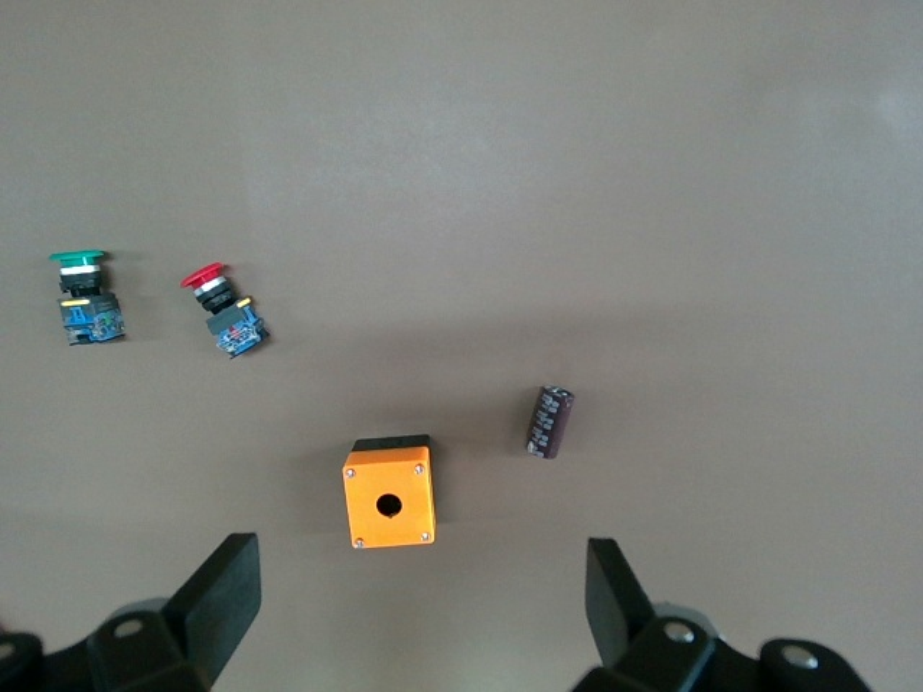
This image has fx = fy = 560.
Prompt: How far past the fingertips, in the pointing direction, is the orange box near (385, 469)? Round it.
Response: 30 centimetres

Prompt: Lateral shift needed to align the end effector with the orange box near (385, 469)? Round it.
Response: Left 5 centimetres

